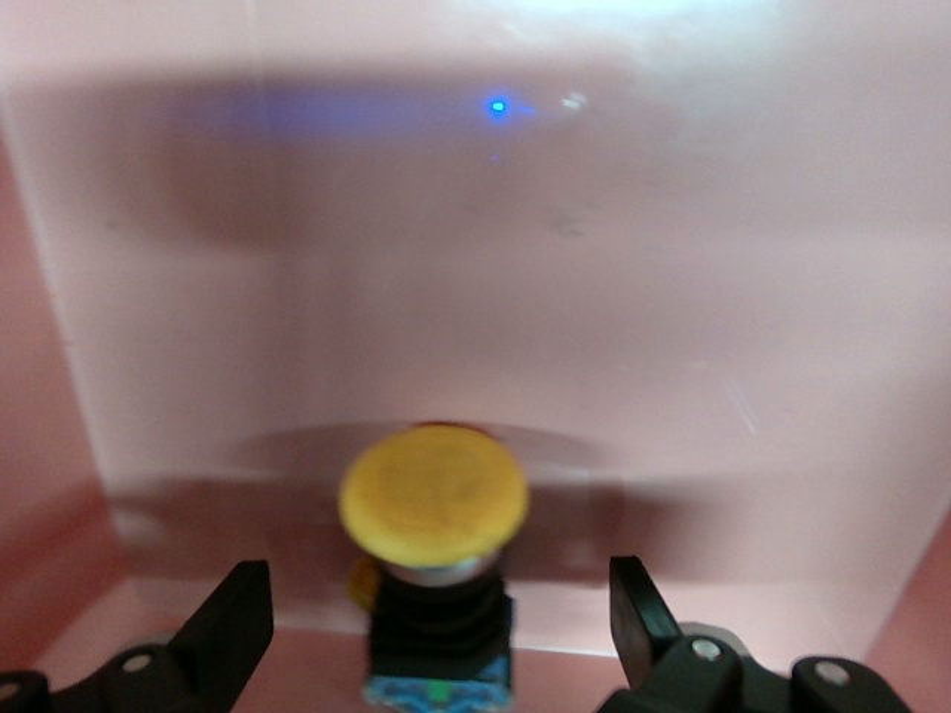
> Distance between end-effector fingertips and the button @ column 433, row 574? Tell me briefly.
My estimate: 44 mm.
